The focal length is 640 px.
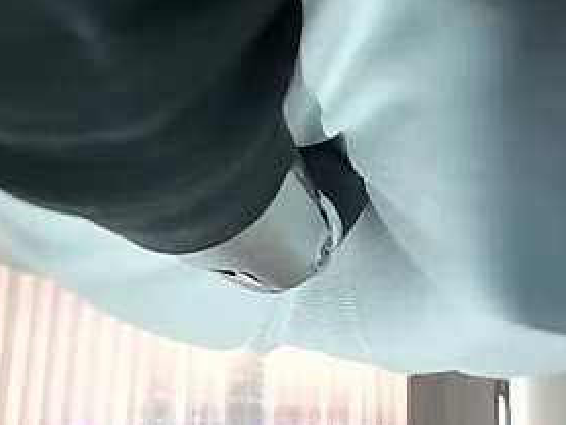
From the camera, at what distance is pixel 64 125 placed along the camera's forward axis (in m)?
0.081

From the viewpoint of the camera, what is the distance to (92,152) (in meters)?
0.084

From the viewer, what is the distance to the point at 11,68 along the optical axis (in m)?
0.075

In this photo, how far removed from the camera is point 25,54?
72mm

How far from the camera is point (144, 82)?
0.243 feet

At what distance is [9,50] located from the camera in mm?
73

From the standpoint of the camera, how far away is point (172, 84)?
0.249ft

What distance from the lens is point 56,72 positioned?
74mm
